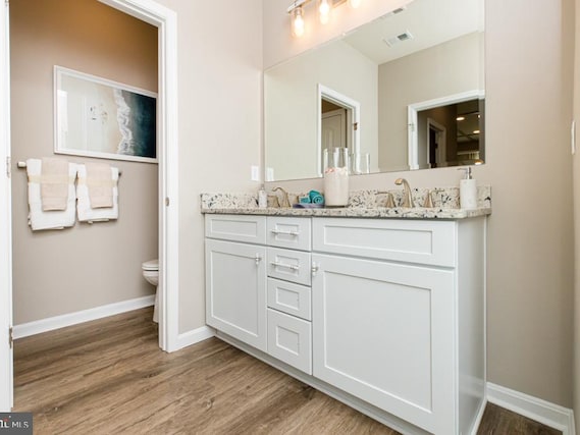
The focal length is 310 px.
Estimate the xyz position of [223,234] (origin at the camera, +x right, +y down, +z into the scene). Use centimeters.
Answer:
(-42, 11, 195)

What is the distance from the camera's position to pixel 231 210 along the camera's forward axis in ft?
6.13

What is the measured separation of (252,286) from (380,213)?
91 centimetres

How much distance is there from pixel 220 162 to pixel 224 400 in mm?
1471

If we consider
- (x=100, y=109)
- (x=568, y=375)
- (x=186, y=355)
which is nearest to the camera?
(x=568, y=375)

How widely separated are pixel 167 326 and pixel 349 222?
1.36 m

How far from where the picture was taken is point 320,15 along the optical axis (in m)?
2.03

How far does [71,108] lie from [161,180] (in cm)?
115

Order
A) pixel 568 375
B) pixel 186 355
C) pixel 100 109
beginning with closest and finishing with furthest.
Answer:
pixel 568 375 < pixel 186 355 < pixel 100 109

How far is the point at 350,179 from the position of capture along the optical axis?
75.8 inches

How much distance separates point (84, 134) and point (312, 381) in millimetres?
2448

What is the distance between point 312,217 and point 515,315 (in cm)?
99

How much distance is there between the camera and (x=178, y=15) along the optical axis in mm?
1950

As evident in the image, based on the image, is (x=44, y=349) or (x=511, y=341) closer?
(x=511, y=341)

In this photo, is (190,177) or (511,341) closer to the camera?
(511,341)

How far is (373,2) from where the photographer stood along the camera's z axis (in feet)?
5.87

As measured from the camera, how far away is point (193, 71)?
2.03 metres

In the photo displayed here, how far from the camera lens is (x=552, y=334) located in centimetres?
127

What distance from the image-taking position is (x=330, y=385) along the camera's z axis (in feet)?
4.79

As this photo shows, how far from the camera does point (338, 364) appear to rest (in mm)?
1353

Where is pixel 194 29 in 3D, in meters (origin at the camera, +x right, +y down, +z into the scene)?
(-0.64, -1.25, 2.03)

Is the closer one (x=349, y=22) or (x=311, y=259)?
(x=311, y=259)

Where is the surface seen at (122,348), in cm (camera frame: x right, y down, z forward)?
(-107, 84, 196)
